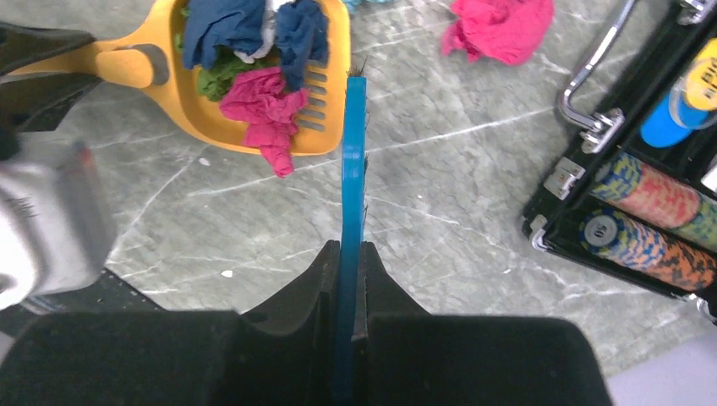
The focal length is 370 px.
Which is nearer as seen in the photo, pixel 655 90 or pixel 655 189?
pixel 655 90

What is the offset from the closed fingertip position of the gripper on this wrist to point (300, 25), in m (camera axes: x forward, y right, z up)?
(0.045, -0.029, 0.112)

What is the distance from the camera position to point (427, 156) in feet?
0.96

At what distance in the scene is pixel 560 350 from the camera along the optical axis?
1.30 inches

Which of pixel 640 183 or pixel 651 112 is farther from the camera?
pixel 640 183

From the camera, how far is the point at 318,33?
0.21 metres

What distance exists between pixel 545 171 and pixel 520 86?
80mm

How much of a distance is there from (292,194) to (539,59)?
0.694 feet

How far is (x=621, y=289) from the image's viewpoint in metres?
0.39

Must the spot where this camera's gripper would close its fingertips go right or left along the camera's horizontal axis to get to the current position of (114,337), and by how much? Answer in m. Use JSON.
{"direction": "left", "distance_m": 0.017}

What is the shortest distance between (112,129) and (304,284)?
24.0 centimetres

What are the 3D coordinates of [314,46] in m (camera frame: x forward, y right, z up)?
(0.214, -0.029, 0.091)

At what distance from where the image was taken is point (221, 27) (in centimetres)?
18.1

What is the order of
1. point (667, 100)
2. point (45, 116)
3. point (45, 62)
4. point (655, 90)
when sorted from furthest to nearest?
point (667, 100) > point (655, 90) > point (45, 62) > point (45, 116)

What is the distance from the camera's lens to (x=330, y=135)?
0.844 ft

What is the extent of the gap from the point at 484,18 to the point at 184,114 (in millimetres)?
192

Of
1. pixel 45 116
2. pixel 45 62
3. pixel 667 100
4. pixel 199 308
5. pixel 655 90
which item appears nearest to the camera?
pixel 45 116

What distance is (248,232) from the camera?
12.09 inches

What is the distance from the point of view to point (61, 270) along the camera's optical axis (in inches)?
3.93

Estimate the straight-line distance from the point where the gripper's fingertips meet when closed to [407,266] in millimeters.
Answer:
204

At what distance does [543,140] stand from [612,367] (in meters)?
0.35

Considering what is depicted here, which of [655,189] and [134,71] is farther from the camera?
[655,189]

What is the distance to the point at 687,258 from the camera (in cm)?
31.8

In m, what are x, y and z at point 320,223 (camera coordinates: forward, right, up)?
(0.311, -0.037, -0.019)

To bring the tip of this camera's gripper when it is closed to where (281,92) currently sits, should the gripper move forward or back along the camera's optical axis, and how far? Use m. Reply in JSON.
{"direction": "forward", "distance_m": 0.081}

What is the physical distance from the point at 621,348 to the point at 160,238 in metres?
0.52

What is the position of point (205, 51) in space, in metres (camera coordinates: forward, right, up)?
(0.187, -0.082, 0.077)
